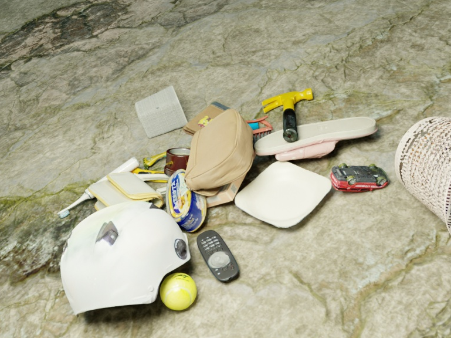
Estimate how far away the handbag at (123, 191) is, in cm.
120.3
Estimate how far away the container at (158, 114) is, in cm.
141.5
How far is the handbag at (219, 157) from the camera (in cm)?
113.0
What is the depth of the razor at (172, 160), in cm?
131.3
